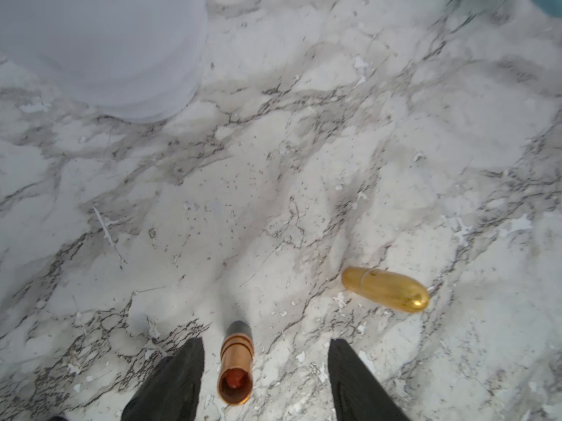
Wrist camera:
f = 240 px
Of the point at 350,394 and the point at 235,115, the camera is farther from the point at 235,115.
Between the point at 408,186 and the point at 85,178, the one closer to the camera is the point at 85,178.
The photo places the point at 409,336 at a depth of 19 centimeters.
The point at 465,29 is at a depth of 23 centimeters.
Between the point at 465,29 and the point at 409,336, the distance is 26 centimeters.
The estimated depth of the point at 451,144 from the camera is 22 centimeters.
